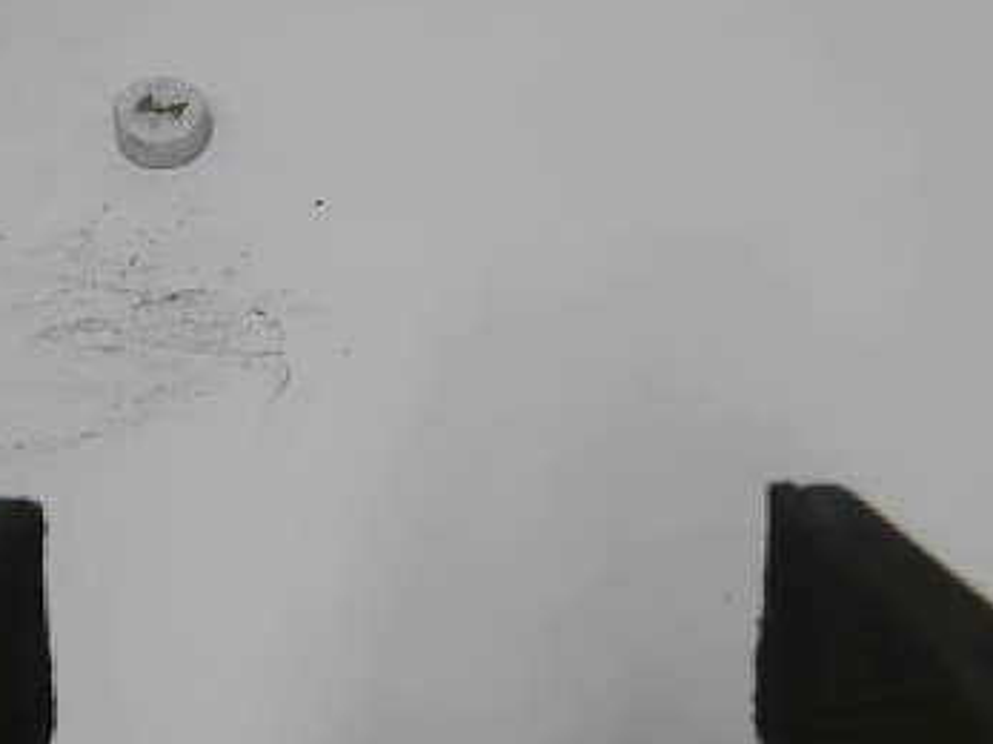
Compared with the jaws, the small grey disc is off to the left.
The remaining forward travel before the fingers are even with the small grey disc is 0.333 m.
